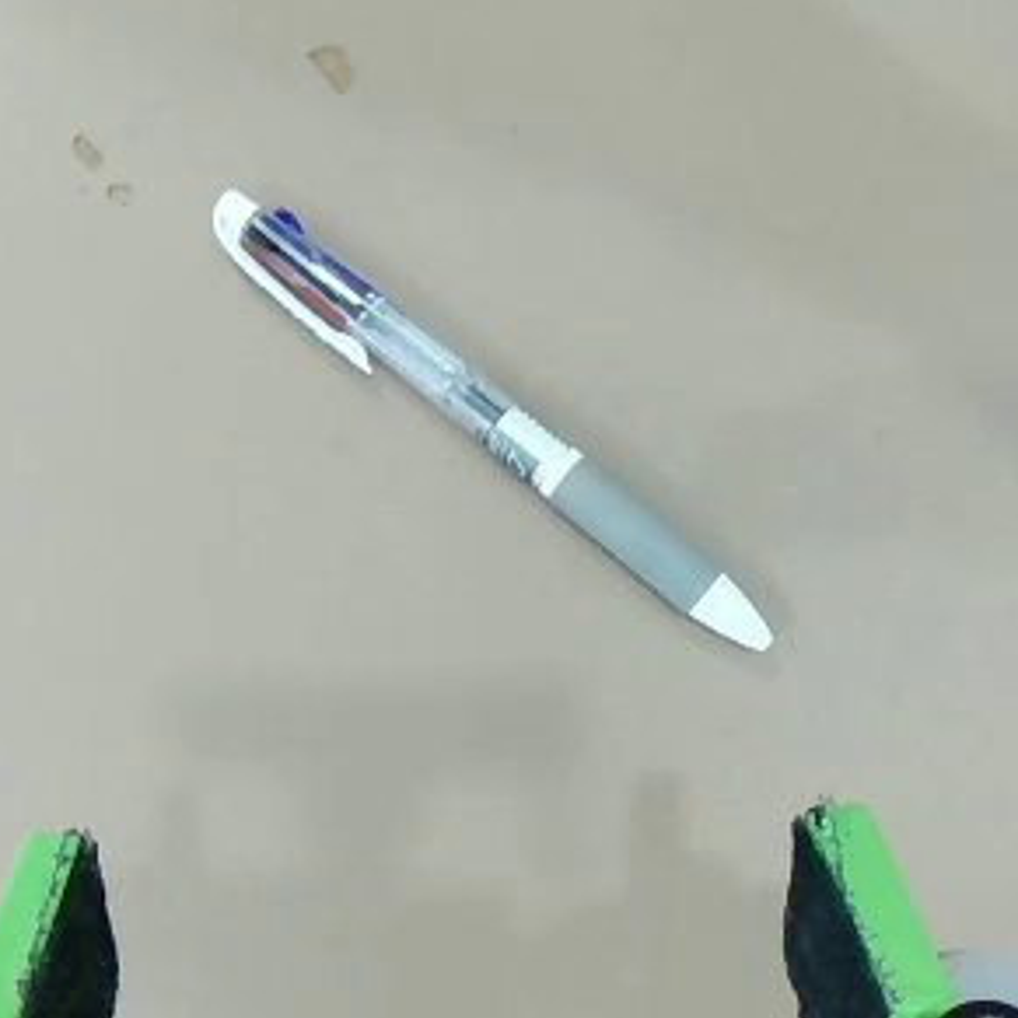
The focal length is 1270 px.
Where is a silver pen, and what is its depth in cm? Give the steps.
Pixel: (498, 425)
Edges: (219, 205), (761, 653)
Apparent span = √((761 − 219)² + (653 − 205)²) = 703 px
Physical span ≈ 14.1 cm
Depth = focal length × physical span / apparent span = 1270 × 14.1 / 703 = 25.5 cm
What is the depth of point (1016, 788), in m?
0.23
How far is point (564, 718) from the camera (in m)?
0.24
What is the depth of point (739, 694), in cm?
23.8
